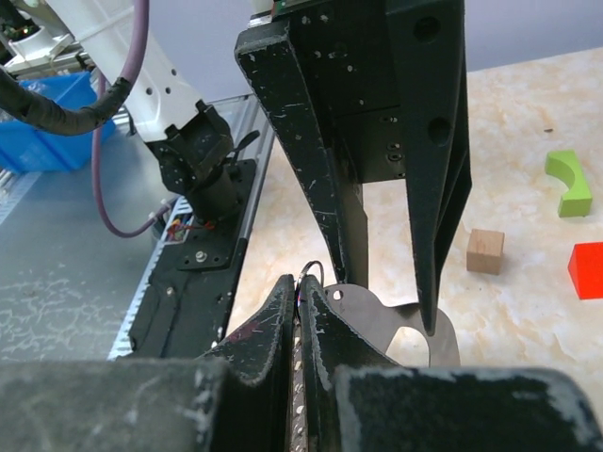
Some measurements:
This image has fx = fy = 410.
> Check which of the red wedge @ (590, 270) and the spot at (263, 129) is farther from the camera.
the spot at (263, 129)
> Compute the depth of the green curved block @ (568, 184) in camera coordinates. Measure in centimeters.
42.5 cm
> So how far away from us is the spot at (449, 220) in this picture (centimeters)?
17.9 cm
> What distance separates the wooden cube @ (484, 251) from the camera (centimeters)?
36.9 cm
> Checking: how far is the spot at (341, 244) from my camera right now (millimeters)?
163 mm
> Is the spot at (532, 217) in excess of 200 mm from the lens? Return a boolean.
true
